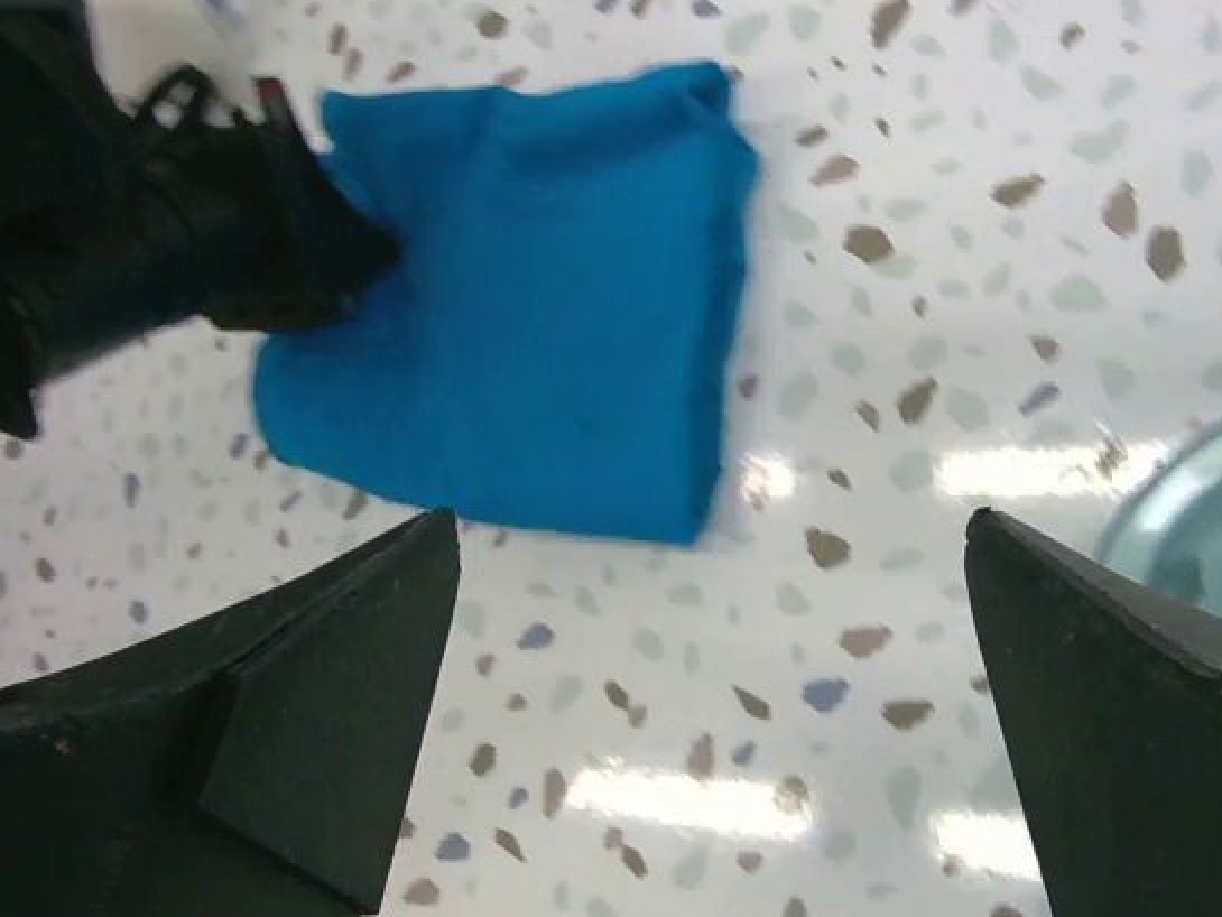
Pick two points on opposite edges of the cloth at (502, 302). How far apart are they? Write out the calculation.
Physical span ≈ 19.7 cm
Opposite edges: (474, 518), (529, 96)
Span in pixels = √((529 - 474)² + (518 - 96)²) = 426 px
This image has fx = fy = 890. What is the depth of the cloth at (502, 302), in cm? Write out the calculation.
Depth = focal length · physical span / span in pixels = 890 · 19.7 / 426 = 41.2 cm
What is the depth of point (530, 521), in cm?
38.3
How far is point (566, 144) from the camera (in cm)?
39.9
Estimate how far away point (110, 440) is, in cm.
53.3
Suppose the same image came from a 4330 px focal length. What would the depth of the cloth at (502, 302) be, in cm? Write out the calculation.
Depth = focal length · physical span / span in pixels = 4330 · 19.7 / 426 = 200.2 cm
